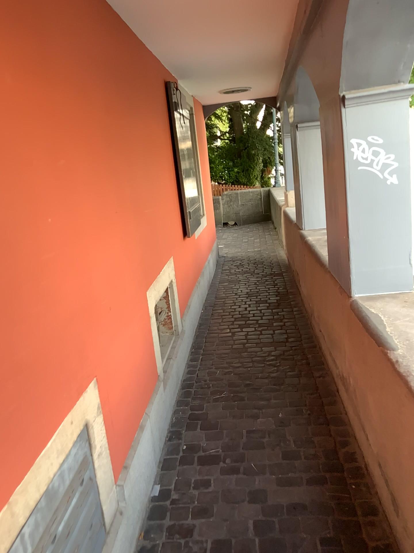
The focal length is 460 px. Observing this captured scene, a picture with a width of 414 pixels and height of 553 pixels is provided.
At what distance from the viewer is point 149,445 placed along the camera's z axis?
7.11ft

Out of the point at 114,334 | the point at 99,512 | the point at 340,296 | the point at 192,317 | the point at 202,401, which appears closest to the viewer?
the point at 99,512

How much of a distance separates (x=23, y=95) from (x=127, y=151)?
3.65 ft

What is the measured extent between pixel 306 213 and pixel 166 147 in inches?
61.7

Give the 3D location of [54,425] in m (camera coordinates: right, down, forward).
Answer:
(-0.42, 0.41, 1.26)

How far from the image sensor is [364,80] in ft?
6.42

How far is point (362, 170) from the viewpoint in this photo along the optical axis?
6.83 feet

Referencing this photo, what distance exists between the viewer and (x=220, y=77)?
4.34 meters

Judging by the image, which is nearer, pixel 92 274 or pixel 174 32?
pixel 92 274

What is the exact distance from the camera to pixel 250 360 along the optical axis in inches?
131

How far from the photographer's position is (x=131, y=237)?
2.31 m

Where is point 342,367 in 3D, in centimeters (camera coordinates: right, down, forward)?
(72, 49, 244)

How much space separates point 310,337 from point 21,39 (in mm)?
2919

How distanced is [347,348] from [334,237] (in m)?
0.56

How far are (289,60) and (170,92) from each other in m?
1.05

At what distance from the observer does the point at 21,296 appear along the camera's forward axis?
1.13 m

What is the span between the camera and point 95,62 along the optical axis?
1.92 metres

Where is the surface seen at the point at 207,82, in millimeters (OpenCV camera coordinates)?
(-8, -1909, 4562)

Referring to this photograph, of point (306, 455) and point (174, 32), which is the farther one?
point (174, 32)

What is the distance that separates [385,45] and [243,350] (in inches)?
90.7

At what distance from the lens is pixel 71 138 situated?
158cm

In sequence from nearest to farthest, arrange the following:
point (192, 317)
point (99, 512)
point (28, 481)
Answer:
point (28, 481), point (99, 512), point (192, 317)

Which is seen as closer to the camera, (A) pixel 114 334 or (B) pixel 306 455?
(A) pixel 114 334
